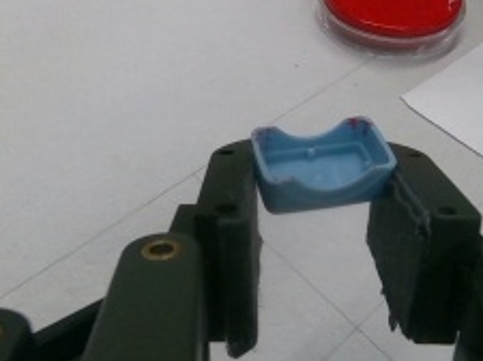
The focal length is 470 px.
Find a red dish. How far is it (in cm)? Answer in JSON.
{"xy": [391, 1], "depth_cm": 24.9}
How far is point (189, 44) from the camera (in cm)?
24.5
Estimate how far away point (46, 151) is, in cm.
20.1
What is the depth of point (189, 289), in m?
0.069
